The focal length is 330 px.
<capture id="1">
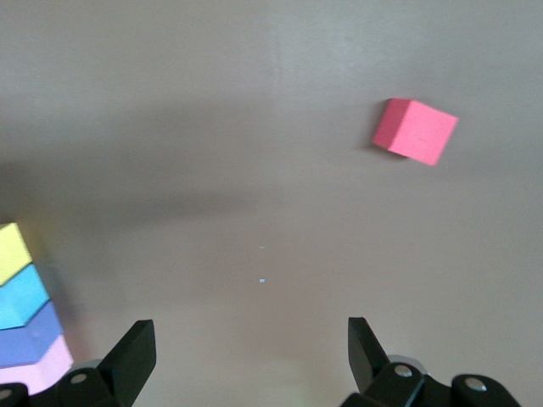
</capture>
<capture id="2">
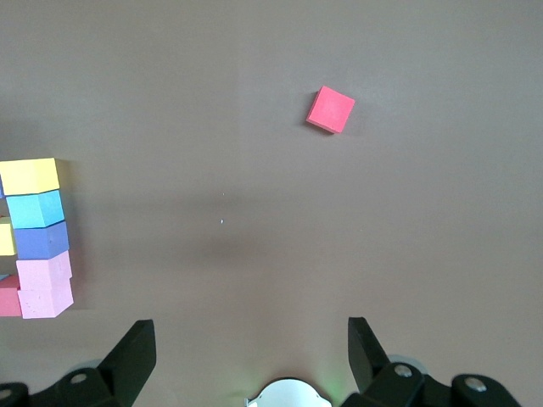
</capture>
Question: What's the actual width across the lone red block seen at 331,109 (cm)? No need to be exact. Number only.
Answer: 7

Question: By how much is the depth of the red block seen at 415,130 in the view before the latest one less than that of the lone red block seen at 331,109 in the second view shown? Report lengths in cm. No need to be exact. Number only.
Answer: 18

